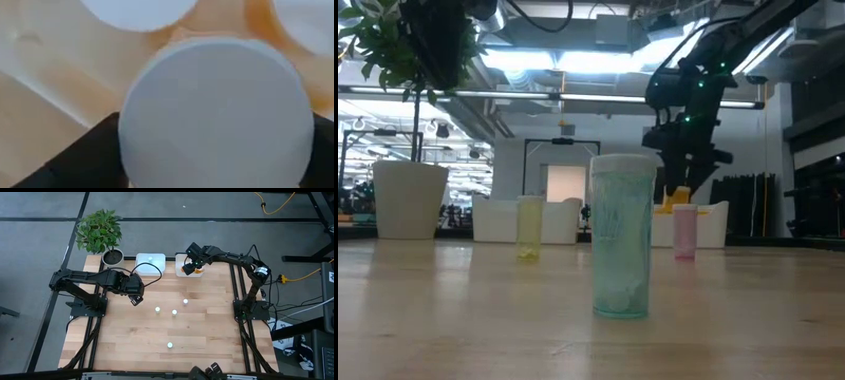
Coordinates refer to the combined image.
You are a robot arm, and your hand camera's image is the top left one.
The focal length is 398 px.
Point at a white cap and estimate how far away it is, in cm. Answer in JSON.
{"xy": [215, 132], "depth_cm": 9.1}
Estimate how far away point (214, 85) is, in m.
0.091
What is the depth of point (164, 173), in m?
0.091
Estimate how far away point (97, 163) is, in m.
0.075
